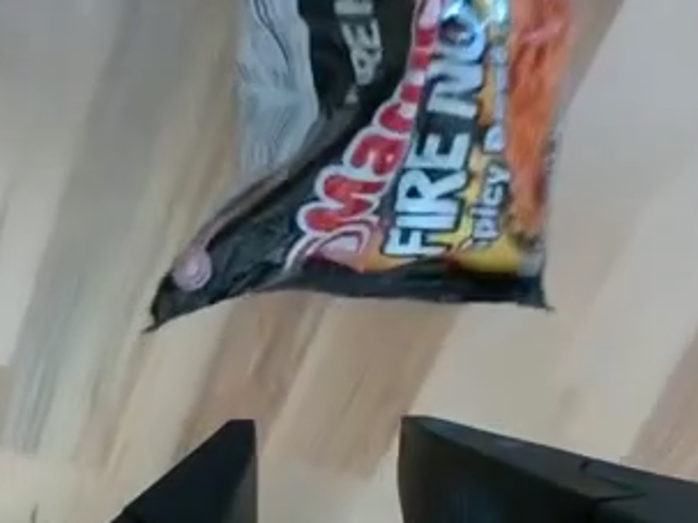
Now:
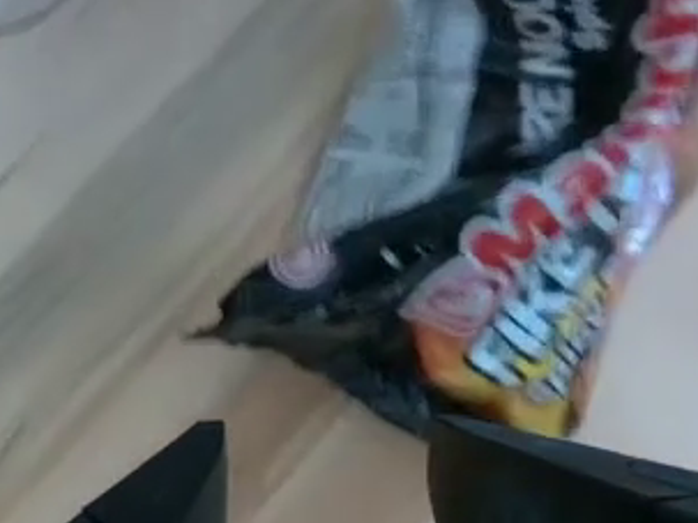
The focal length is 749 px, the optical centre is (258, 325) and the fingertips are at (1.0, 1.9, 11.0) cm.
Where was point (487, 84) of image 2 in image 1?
[315, 24]
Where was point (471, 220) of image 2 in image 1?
[319, 174]
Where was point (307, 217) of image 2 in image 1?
[239, 158]
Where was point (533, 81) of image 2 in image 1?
[349, 22]
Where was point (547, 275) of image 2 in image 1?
[428, 170]
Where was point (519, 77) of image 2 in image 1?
[338, 20]
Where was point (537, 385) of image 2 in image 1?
[468, 243]
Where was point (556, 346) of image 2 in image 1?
[469, 212]
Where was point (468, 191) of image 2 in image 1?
[319, 142]
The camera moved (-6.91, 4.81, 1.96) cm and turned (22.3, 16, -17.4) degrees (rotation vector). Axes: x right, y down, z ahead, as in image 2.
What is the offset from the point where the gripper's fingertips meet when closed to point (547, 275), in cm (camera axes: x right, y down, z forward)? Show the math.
In image 1: (428, 170)
Lens distortion: small
Corrected for the turn = (428, 170) rotated by (-22.3, -16, 17.4) degrees = (210, 488)
Parallax in x = 210 - 547 = -337 px
Pixels from centre = 210 - 258 = -48 px
Depth = (focal length * move right - pixels from centre * move ahead) / parallax = (749 * (-6.91) - (-48) * 1.96) / (-337) = (-5175.59 - (-94.08)) / (-337) = -5081.51 / (-337) = 15.1 cm
Right of the camera = (x - centre x) * depth / focal length = (547 - 258) * 15.1 / 749 = 5.8 cm
Down from the camera = (y - centre y) * depth / focal length = (275 - 325) * 15.1 / 749 = -1.0 cm
From the fingertips = (right, down, depth) - fingertips = (5.8, -1.0, 15.1) - (1.0, 1.9, 11.0) = (4.8, -2.9, 4.1) cm
Between the fingers? no
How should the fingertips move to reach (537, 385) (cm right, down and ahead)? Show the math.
In image 1: (468, 243)
Lens distortion: small
Corrected for the turn = (468, 243) rotated by (-22.3, -16, 17.4) degrees = (228, 572)
Parallax in x = 228 - 537 = -309 px
Pixels from centre = 228 - 258 = -30 px
Depth = (focal length * move right - pixels from centre * move ahead) / parallax = (749 * (-6.91) - (-30) * 1.96) / (-309) = (-5175.59 - (-58.8)) / (-309) = -5116.79 / (-309) = 16.6 cm
Right of the camera = (x - centre x) * depth / focal length = (537 - 258) * 16.6 / 749 = 6.2 cm
Down from the camera = (y - centre y) * depth / focal length = (385 - 325) * 16.6 / 749 = 1.3 cm
From the fingertips = (right, down, depth) - fingertips = (6.2, 1.3, 16.6) - (1.0, 1.9, 11.0) = (5.2, -0.6, 5.6) cm
Between the fingers? no
